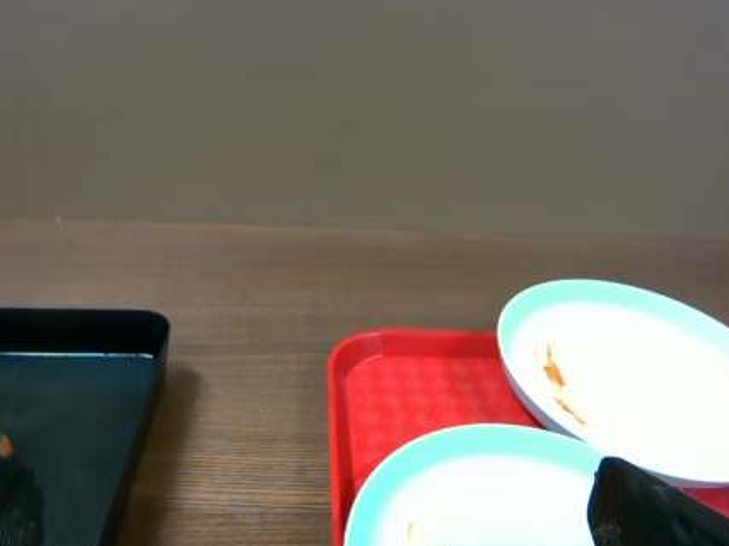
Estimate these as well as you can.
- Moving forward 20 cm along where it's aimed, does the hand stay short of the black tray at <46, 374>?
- Yes
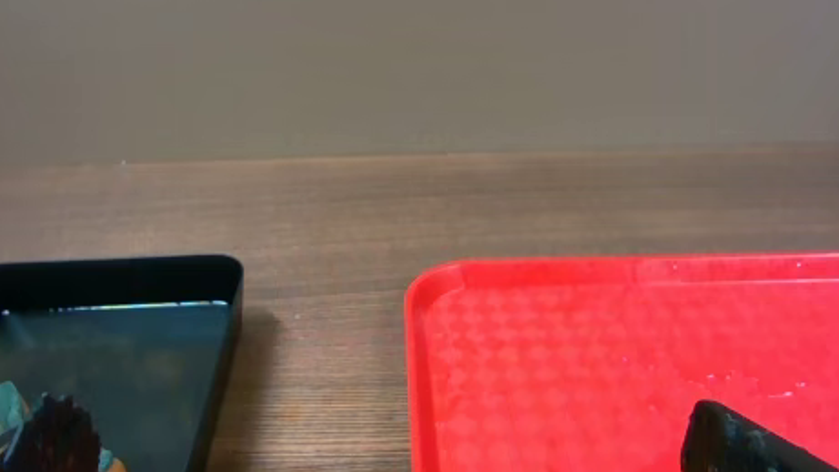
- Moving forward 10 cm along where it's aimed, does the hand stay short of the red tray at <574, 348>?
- Yes
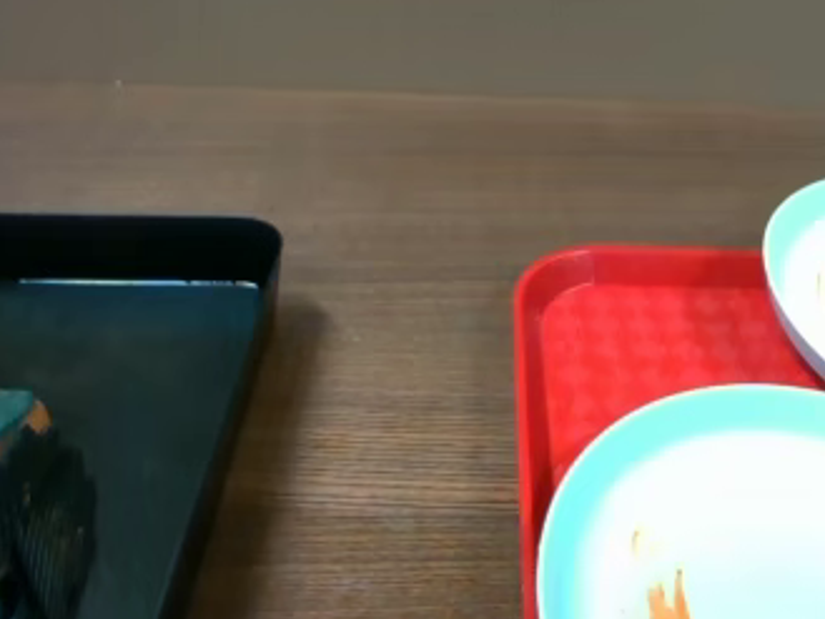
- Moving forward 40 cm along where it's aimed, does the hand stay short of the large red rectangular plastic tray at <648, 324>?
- No
